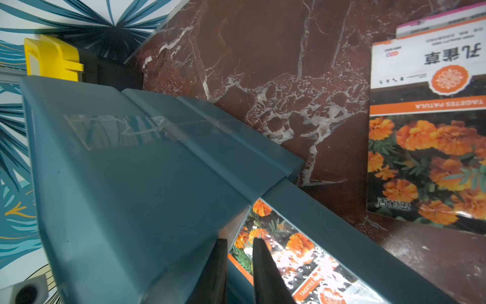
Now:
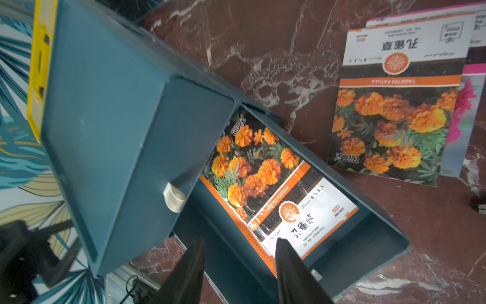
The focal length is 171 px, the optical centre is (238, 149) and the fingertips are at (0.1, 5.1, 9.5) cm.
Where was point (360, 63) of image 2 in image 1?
[395, 84]
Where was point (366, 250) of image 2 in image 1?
out of view
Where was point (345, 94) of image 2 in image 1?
[380, 124]
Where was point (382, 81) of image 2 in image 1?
[431, 105]
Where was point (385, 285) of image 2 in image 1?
out of view
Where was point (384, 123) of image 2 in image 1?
[442, 160]
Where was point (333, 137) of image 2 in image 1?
[370, 177]
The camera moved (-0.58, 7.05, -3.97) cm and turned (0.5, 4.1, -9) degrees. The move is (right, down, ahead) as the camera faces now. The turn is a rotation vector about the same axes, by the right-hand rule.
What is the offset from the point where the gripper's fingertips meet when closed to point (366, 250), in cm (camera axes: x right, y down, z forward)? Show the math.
Same point in image 1: out of view, so can't triangulate
Depth ≈ 15.0 cm
Right of the camera ≈ 11.3 cm
Down from the camera ≈ 8.3 cm
From the fingertips = (right, down, depth) − fingertips = (11.3, 8.3, 15.0) − (0.1, 5.1, 9.5) = (11.2, 3.2, 5.5) cm
Would the fingertips close on that exact spot? no
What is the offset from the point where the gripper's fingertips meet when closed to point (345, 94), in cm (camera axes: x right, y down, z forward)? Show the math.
Same point in image 1: (380, 124)
Lens distortion: small
With the camera's turn undone = (380, 124) rotated by (-0.5, -4.1, 9) degrees = (362, 147)
Parallax in y = 147 − 94 = 53 px
Pixels from centre = 147 − 149 = -2 px
Depth = (focal length × move down − pixels from centre × move ahead) ÷ parallax = (171 × 7.05 − (-2) × (-3.97)) ÷ 53 = (1205.55 − 7.94) ÷ 53 = 1197.61 ÷ 53 = 22.6 cm
Right of the camera ≈ 14.2 cm
Down from the camera ≈ -6.8 cm
From the fingertips = (right, down, depth) − fingertips = (14.2, -6.8, 22.6) − (0.1, 5.1, 9.5) = (14.1, -11.9, 13.1) cm
Would the fingertips close on that exact spot? no
